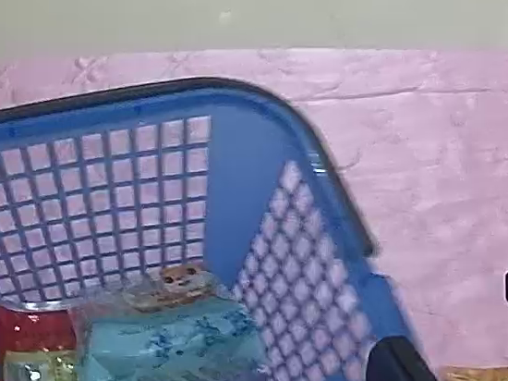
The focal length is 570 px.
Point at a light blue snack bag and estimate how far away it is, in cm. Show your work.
Position in the image: (151, 356)
Endpoints: (80, 368), (258, 334)
Size in the image = sqrt((258 - 80)**2 + (368 - 334)**2) = 181 px
True size ~ 7.6 cm
Distance from the camera = focal length * true size / size in the image = 570 * 7.6 / 181 = 23.9 cm
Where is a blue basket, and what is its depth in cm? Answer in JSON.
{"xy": [48, 202], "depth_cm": 24.1}
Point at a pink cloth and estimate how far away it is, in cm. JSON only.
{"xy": [474, 164], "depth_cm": 36.6}
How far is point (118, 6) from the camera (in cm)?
115.2
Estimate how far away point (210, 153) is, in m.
0.240
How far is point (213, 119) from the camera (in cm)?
22.8
